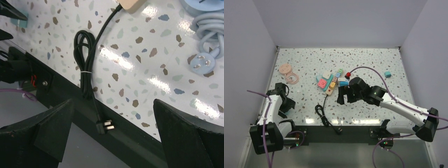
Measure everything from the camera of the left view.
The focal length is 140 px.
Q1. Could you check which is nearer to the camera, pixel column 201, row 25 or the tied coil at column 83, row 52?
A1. pixel column 201, row 25

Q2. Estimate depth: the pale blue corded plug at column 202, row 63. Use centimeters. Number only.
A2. 22.9

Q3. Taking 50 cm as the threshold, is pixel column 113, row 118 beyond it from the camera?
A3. no

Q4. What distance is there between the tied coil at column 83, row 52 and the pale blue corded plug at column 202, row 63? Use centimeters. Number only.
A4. 26.1

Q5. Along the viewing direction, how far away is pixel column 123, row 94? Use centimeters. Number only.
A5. 32.8

